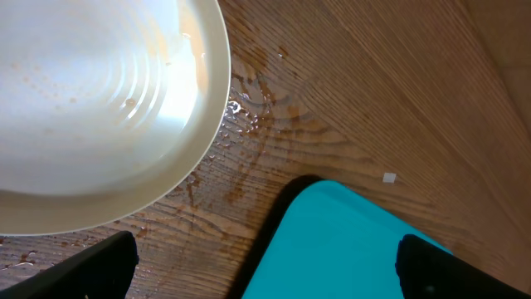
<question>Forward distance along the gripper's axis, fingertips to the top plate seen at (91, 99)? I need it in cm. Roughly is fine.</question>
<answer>About 9 cm.</answer>
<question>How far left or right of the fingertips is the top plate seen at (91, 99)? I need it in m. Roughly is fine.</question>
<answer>0.11 m to the left.</answer>
